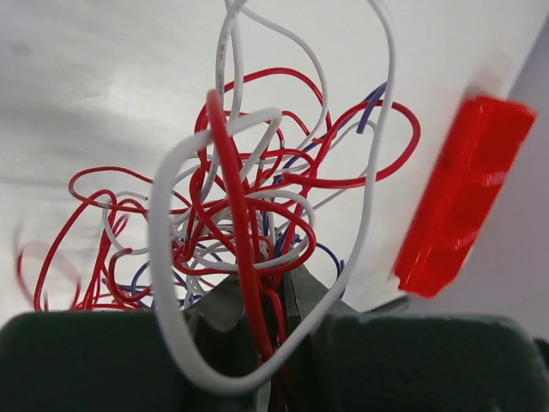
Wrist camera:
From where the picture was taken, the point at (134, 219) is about 0.21 meters away.
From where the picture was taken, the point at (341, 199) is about 0.40 meters away.
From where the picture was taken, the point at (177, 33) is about 0.18 meters away.
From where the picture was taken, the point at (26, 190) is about 0.17 meters away.
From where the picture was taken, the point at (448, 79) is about 0.45 meters away.
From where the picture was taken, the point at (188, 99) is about 0.21 meters away.
